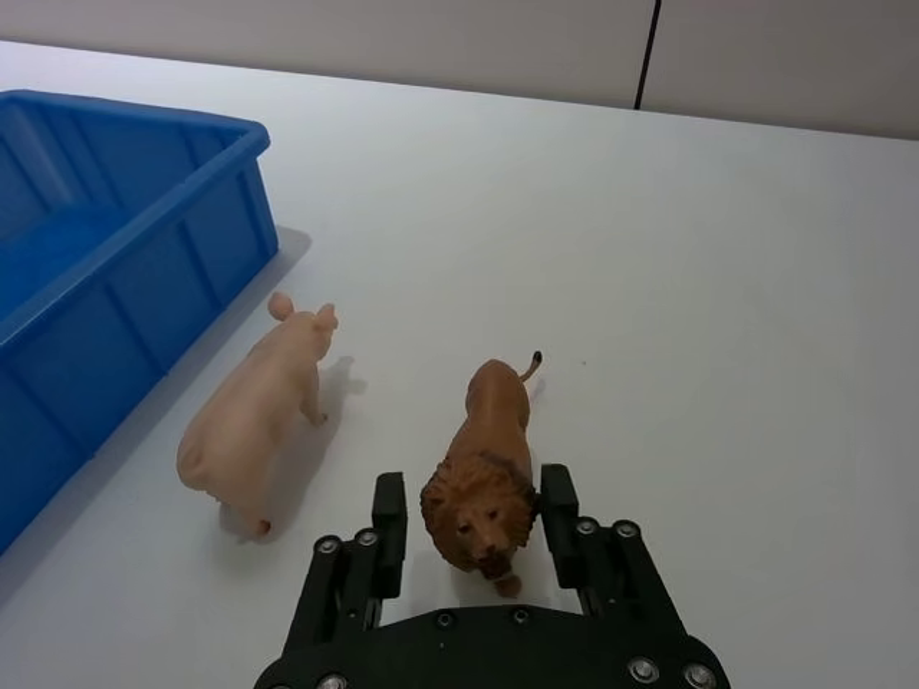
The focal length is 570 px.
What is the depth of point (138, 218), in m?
0.233
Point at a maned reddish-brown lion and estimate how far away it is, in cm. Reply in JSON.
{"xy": [491, 416], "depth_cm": 17.3}
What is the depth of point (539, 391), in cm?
25.6
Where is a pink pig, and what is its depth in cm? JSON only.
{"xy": [260, 422], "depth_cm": 19.6}
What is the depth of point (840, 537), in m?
0.204
